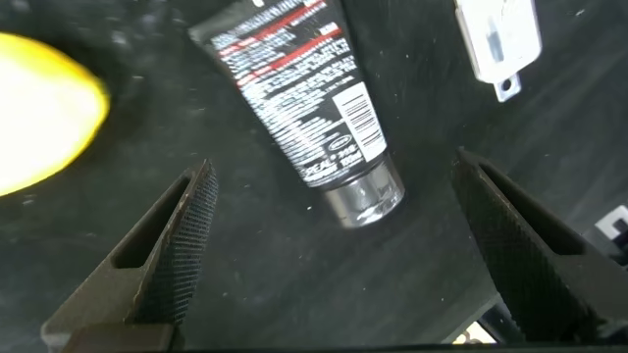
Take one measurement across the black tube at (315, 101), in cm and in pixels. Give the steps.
Real span: about 5.5 cm
Edge pixels: (271, 135), (358, 68)
Span in the image = sqrt((358 - 271)^2 + (135 - 68)^2) = 110 px
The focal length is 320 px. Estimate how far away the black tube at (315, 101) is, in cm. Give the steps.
Distance from the camera = focal length * real span / span in the image = 320 * 5.5 / 110 = 16.0 cm
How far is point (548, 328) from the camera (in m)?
0.074
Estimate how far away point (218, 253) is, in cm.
21.3
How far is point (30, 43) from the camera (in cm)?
12.2
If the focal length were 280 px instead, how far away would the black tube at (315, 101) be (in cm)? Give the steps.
Distance from the camera = focal length * real span / span in the image = 280 * 5.5 / 110 = 14.0 cm
